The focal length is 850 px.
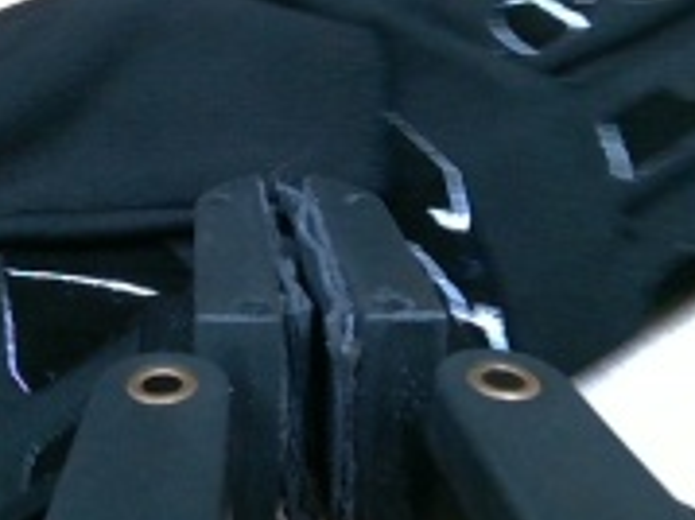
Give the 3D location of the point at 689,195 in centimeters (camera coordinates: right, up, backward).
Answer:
(4.9, 1.0, -13.3)

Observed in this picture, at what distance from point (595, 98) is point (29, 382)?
10.0 cm

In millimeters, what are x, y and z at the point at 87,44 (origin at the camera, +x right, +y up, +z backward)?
(-44, 37, -137)

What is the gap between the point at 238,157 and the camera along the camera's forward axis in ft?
0.447

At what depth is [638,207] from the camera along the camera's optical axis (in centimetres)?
13.0

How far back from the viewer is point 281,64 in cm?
14.6

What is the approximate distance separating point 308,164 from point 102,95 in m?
0.037

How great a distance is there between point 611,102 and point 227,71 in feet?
0.210

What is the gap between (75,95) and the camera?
13.4cm

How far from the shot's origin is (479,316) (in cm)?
11.9

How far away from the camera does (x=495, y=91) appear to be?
14.2cm

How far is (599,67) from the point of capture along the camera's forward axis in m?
0.151

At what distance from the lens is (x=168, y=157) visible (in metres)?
0.134

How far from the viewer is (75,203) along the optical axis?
0.126 meters

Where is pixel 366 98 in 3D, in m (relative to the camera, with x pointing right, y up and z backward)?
(0.003, 0.027, -0.144)
